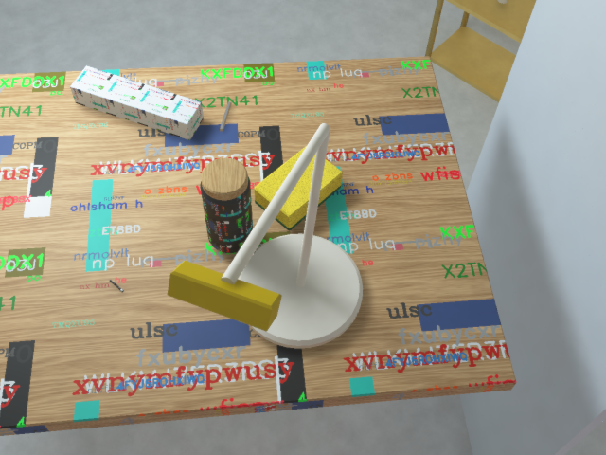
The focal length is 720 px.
At what distance from the camera does the box @ (137, 102) appear? I need it in cm. A rough figure will do. Leave out the unit.
=> 110
depth of the jar @ (226, 204)
I need it in cm. A rough figure will do. Leave out the unit.
=> 90
Need depth of the point at (187, 100) from the camera. I need it in cm. A rough figure will do. Leave out the unit.
=> 111
How far off is the jar @ (226, 204) from the box @ (137, 102)? I need it in cm. A rough figure will do. Leave out the unit.
=> 30
does the point at (298, 189) sit closer to the lens than the point at (523, 139) does
=> yes
How far does the point at (436, 283) lie from the point of view of this shot? I need it in cm. A rough figure will do. Leave out the unit.
=> 99
I need to know: is the point at (77, 389) over 40 centimeters from the camera?
=> yes
From the camera's point of view, is the point at (152, 56) or the point at (100, 77) farther away?
=> point at (152, 56)
